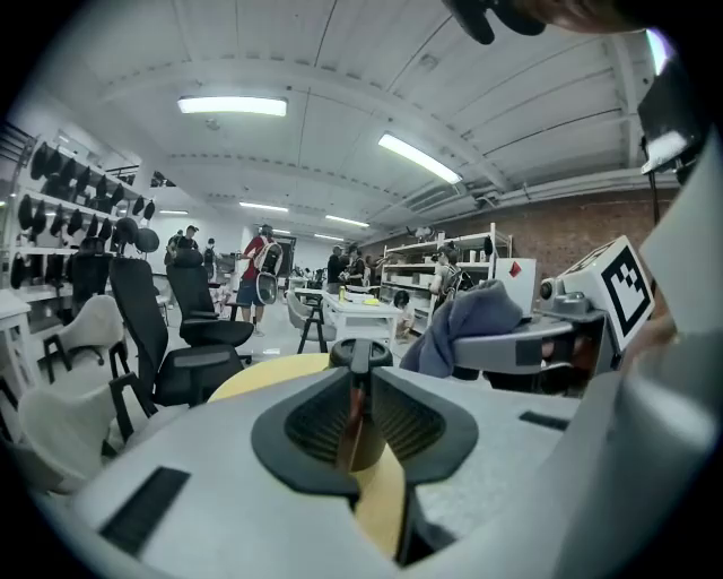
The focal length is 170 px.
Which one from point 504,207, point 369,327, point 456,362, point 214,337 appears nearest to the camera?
point 456,362

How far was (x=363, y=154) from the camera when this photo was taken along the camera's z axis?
2286 millimetres

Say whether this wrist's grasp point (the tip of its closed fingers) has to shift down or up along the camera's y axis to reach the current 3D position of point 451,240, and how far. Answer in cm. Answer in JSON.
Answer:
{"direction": "up", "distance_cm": 81.2}

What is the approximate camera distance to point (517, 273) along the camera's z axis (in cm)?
165.1

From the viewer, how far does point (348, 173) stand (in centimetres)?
288.9

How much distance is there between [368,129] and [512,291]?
2.721m

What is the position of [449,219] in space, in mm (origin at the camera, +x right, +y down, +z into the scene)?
(1998, -1468, 3416)

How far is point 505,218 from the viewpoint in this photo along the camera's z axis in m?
2.297

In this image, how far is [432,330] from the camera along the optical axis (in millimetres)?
134

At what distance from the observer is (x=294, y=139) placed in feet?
6.551

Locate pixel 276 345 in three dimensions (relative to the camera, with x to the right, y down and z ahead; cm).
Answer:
(-112.4, 80.9, 213.0)

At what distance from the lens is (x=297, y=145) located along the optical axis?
83.77 inches

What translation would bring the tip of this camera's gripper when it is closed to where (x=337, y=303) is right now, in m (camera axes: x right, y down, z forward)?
(-0.198, 0.100, 1.365)

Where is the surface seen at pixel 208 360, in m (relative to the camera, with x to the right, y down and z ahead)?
(-0.608, 0.300, 0.529)

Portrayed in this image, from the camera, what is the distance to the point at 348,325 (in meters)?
1.528

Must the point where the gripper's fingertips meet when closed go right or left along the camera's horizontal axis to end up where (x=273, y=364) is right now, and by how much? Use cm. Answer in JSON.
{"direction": "left", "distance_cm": 27.6}

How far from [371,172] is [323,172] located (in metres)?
0.916

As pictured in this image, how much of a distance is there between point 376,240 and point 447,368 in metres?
5.217

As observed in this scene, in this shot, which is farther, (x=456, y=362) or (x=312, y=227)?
(x=312, y=227)

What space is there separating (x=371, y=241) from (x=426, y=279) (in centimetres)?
259.4

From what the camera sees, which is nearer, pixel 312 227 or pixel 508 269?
pixel 508 269

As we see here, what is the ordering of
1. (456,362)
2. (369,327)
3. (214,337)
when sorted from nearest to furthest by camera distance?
(456,362), (214,337), (369,327)

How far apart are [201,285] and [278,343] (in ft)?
4.194

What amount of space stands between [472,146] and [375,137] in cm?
130.2

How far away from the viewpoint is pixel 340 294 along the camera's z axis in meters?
1.596

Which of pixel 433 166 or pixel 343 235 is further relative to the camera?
pixel 343 235

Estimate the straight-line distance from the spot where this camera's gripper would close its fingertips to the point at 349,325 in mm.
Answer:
1456
